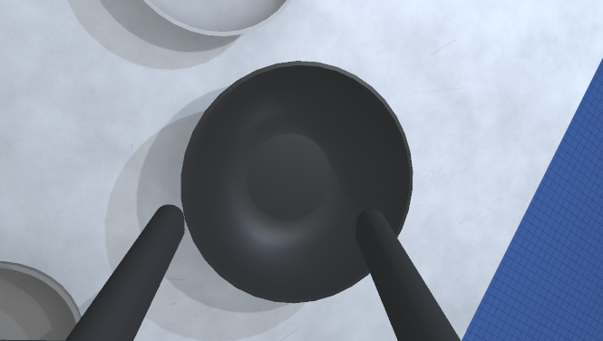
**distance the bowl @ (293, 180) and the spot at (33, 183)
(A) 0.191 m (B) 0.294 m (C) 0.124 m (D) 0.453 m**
A

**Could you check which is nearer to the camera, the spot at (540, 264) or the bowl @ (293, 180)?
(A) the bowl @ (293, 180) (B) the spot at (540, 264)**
A

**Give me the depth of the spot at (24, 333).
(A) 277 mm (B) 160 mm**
A

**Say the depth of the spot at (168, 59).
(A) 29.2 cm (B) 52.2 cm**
A

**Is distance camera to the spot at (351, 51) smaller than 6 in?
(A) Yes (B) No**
B

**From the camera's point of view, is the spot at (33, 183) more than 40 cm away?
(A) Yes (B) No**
B

